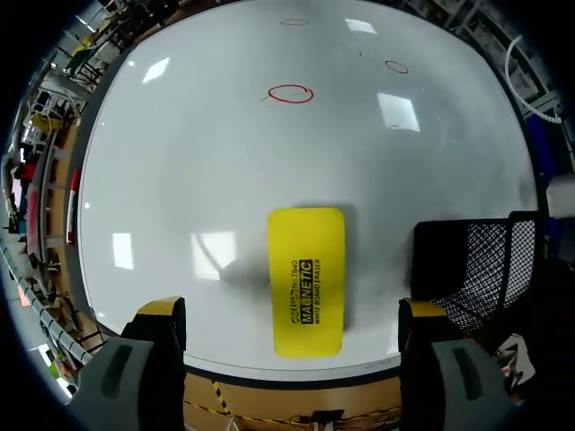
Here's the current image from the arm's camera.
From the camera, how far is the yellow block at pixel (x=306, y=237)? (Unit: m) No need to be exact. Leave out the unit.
0.12
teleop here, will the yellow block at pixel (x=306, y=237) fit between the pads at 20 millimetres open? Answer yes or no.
no
